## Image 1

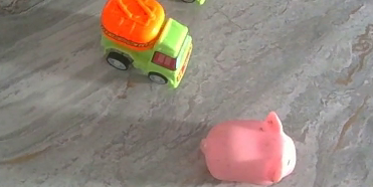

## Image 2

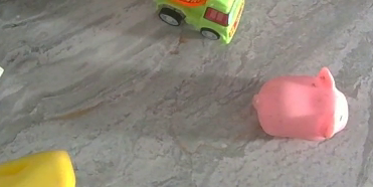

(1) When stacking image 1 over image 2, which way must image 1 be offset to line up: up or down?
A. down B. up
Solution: B
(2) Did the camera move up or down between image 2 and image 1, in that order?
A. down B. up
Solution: B
